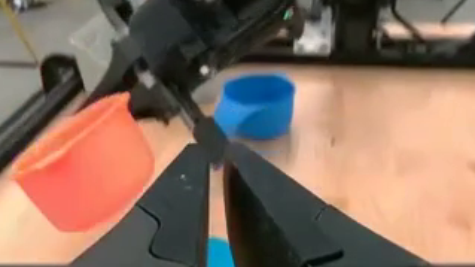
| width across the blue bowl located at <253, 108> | 8 centimetres |
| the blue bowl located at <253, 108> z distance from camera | 49 centimetres |
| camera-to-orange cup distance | 28 centimetres |
